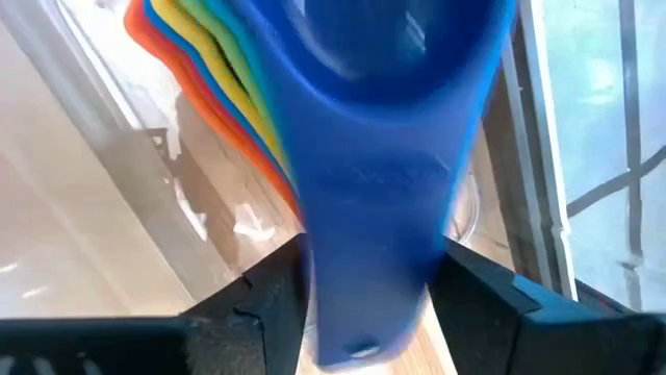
Prompt: Figure out the distance from the fingertips to the blue cup at (x=385, y=63).
1: 3.9 cm
2: 6.1 cm
Response: 2

